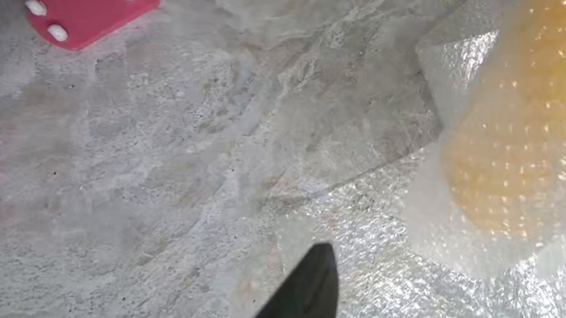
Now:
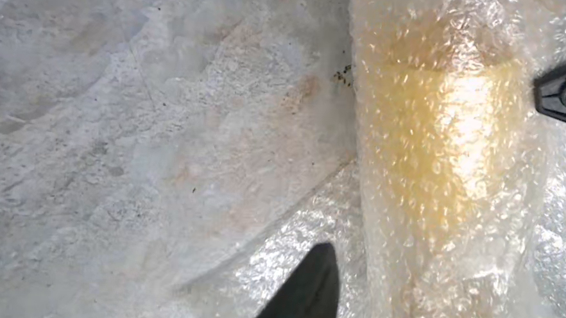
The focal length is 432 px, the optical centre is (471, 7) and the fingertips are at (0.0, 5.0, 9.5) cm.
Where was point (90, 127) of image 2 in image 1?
[189, 257]
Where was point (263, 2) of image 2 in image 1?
[299, 156]
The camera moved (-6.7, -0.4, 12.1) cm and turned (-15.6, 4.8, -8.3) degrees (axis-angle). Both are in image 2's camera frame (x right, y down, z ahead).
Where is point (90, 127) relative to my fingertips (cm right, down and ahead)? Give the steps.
Same point in image 1: (189, 257)
Lens distortion: small
Without the rotation = (189, 257) rotated by (15.6, -4.8, 8.3) degrees = (142, 86)
Disparity in x = 142 - 90 = 52 px
Pixels from centre = 142 - 471 = -329 px
Depth = (focal length * move right - pixels from centre * move ahead) / disparity = (432 * (-6.7) - (-329) * 12.1) / 52 = (-2894.4 - (-3980.9)) / 52 = 1086.5 / 52 = 20.9 cm
Right of the camera: about -18.5 cm
Down from the camera: about 5.5 cm
Offset = (right, down, depth) - fingertips = (-18.5, 5.5, 20.9) - (0.0, 5.0, 9.5) = (-18.5, 0.5, 11.4) cm
Would the fingertips close on that exact spot? no
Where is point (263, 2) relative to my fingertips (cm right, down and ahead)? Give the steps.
Same point in image 1: (299, 156)
Lens distortion: small
Without the rotation = (299, 156) rotated by (15.6, -4.8, 8.3) degrees = (253, 8)
Disparity in x = 253 - 263 = -10 px
Pixels from centre = 253 - 471 = -218 px
Depth = (focal length * move right - pixels from centre * move ahead) / disparity = (432 * (-6.7) - (-218) * 12.1) / (-10) = (-2894.4 - (-2637.8)) / (-10) = -256.6 / (-10) = 25.7 cm
Right of the camera = (x - centre x) * depth / focal length = (263 - 471) * 25.7 / 432 = -12.4 cm
Down from the camera = (y - centre y) * depth / focal length = (2 - 7) * 25.7 / 432 = -0.3 cm
Offset = (right, down, depth) - fingertips = (-12.4, -0.3, 25.7) - (0.0, 5.0, 9.5) = (-12.4, -5.3, 16.2) cm
Would the fingertips close on that exact spot? no
